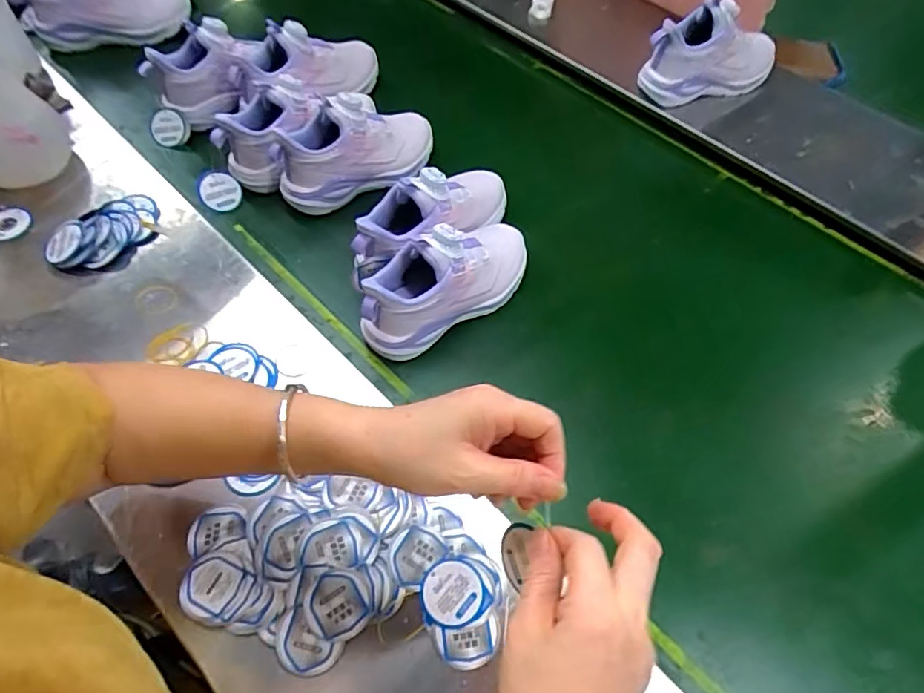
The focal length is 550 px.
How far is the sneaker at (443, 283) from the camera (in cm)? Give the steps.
Edges: (361, 334), (524, 238)
Physical size parallel to the image plane ~ 19.0 cm
Apparent size = sqrt((524 - 361)**2 + (334 - 238)**2) = 189 px
Depth = focal length * physical size / apparent size = 550 * 19.0 / 189 = 55.3 cm
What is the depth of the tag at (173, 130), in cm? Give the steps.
Edges: (149, 128), (190, 128)
Physical size parallel to the image plane ~ 5.1 cm
Apparent size = 190 - 149 = 41 px
Depth = focal length * physical size / apparent size = 550 * 5.1 / 41 = 68.4 cm
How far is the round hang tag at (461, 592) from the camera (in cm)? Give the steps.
Edges: (419, 592), (493, 592)
Physical size parallel to the image plane ~ 5.6 cm
Apparent size = 493 - 419 = 74 px
Depth = focal length * physical size / apparent size = 550 * 5.6 / 74 = 41.6 cm
